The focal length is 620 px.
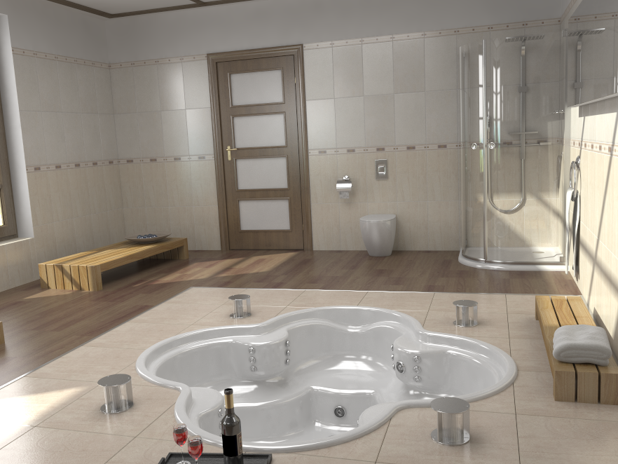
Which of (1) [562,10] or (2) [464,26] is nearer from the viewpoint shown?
(1) [562,10]

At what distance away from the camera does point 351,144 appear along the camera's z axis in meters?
6.35

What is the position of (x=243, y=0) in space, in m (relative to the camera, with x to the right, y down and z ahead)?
(-0.66, -2.32, 6.23)

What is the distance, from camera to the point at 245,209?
22.4ft

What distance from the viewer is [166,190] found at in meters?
7.02

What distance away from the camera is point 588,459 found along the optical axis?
2.22m

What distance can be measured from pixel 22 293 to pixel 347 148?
132 inches

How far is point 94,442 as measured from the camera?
2512mm

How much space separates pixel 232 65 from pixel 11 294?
3.17m

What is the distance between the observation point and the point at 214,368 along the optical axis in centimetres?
391

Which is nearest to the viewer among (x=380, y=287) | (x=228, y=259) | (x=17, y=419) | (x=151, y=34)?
(x=17, y=419)

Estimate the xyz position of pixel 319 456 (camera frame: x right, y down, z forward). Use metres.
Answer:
(0.04, 0.84, 2.33)

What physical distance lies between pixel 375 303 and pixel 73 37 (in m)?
4.31

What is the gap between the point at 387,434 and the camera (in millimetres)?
2475

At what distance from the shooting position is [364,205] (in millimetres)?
6414

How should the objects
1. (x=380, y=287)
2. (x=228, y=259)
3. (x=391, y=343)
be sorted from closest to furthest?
(x=391, y=343) → (x=380, y=287) → (x=228, y=259)

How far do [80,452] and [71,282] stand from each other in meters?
3.13

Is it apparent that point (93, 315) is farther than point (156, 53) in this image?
No

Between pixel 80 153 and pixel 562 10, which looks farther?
pixel 80 153

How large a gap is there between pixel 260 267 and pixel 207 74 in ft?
7.41

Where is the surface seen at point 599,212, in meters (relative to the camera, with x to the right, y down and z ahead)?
(1.70, -0.12, 3.66)

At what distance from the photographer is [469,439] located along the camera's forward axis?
2.40m

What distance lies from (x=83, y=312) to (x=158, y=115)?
3.03 meters
